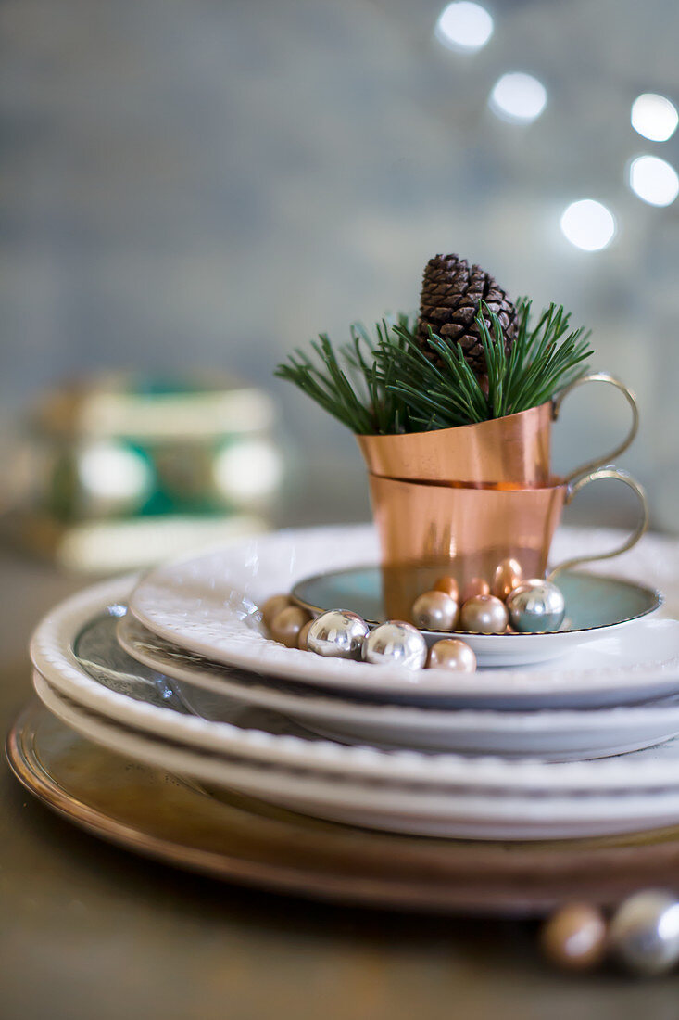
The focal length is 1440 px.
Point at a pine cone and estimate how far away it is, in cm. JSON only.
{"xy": [461, 308], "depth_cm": 46.1}
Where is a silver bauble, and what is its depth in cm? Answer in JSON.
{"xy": [396, 645], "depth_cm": 41.7}
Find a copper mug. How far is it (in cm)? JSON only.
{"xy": [473, 530], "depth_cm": 46.6}
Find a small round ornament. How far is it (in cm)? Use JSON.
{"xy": [574, 937], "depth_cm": 34.2}
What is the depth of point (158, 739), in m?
0.385
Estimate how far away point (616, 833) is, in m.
0.378
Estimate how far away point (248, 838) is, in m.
0.375
